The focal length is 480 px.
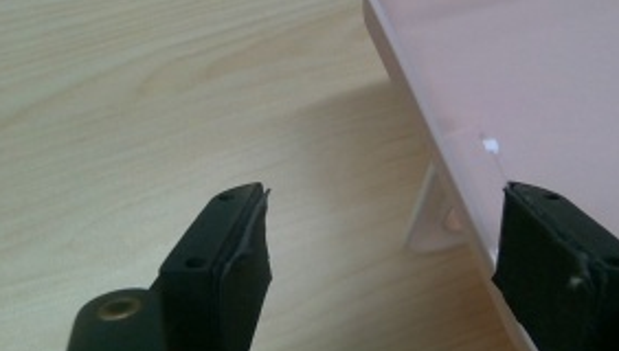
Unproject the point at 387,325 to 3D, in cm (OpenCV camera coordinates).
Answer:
(3.7, 7.2, 22.3)

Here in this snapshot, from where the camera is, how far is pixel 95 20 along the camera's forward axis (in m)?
0.251

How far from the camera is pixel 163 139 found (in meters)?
0.238

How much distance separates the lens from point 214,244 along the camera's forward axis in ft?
0.251

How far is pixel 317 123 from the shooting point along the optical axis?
246mm

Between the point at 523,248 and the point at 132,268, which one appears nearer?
the point at 523,248

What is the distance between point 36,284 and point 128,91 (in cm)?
9.9

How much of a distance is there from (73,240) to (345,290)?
127 mm

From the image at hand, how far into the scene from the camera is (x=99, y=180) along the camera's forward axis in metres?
0.230

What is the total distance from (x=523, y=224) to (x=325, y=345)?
153 mm

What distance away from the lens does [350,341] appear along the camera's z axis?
0.720 ft

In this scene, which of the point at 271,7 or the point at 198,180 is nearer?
the point at 198,180

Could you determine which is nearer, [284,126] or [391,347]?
[391,347]

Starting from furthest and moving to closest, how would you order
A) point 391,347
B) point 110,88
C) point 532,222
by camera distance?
point 110,88
point 391,347
point 532,222

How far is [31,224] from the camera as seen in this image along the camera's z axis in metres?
0.222

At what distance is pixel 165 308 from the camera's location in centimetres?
7.0

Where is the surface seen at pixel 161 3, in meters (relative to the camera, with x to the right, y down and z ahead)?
(-0.077, -0.090, 0.257)

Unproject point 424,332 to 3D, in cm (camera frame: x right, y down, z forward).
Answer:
(5.5, 7.5, 22.3)

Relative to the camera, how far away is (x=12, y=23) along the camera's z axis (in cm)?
24.7

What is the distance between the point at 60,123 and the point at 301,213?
12.3cm

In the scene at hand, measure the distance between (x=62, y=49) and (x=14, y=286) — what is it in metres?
0.116

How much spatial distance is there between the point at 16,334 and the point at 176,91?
131 millimetres

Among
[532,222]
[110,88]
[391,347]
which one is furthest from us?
[110,88]
